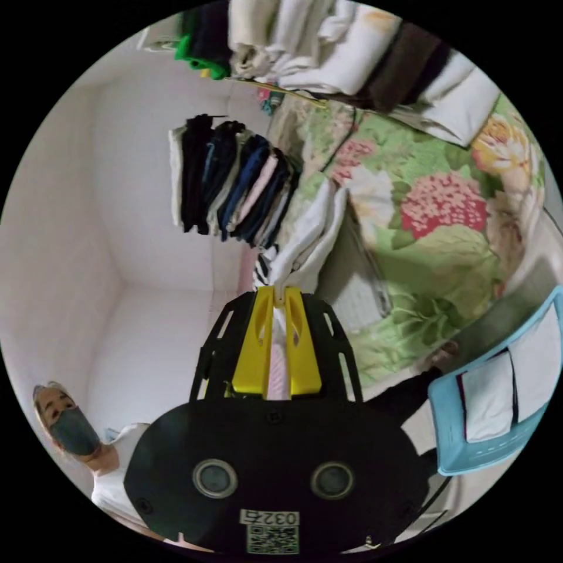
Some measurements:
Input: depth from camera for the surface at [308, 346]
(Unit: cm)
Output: 7.4 cm from the camera.
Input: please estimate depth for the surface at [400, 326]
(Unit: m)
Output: Maybe 0.137 m.
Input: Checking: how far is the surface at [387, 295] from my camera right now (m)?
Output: Depth: 0.148 m.
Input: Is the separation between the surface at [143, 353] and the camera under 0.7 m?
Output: Nope.
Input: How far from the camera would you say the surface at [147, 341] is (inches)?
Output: Around 60.2 in.
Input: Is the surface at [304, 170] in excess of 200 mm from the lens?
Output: Yep.
